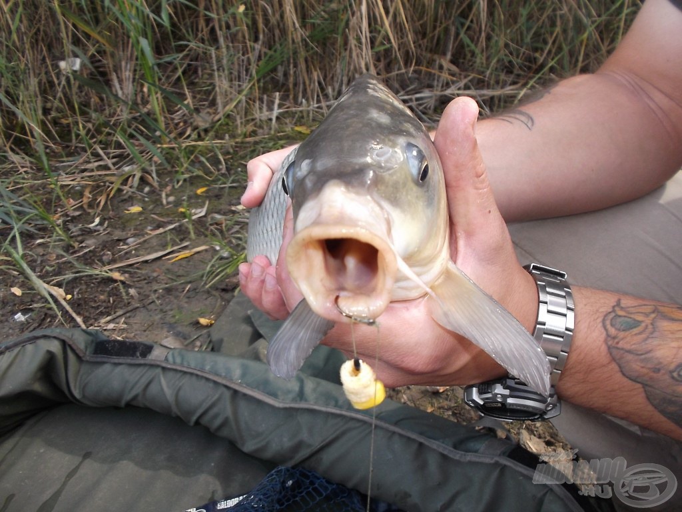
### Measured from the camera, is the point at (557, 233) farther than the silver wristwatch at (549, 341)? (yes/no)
Yes

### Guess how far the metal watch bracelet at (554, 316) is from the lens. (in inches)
Depth: 16.7 in.

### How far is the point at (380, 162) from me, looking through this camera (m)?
It's about 0.349 m away.

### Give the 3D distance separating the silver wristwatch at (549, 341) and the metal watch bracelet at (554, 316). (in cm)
roughly 1.2 cm

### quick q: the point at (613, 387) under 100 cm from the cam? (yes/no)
Yes

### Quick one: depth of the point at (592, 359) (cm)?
43.1 cm.

